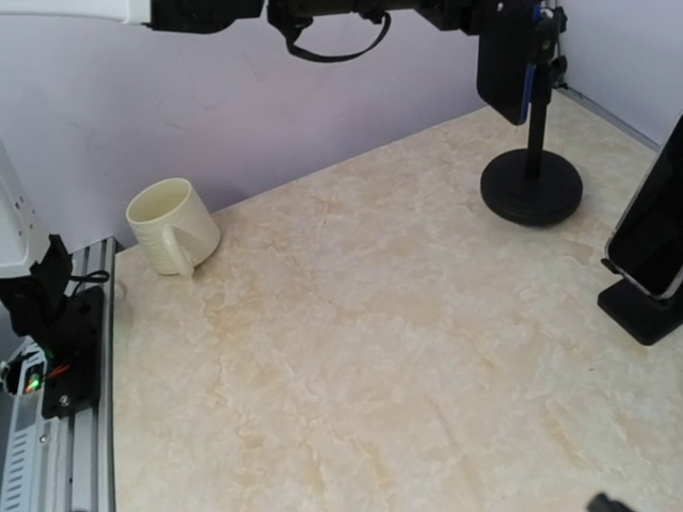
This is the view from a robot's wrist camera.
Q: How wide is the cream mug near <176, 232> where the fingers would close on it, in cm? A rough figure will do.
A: 9 centimeters, roughly.
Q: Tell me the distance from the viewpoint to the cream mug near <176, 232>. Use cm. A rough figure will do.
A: Close to 63 centimeters.
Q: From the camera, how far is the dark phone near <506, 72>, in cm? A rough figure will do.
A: 44 centimeters, roughly.
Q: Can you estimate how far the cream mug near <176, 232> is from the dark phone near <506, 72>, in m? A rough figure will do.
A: About 0.41 meters.
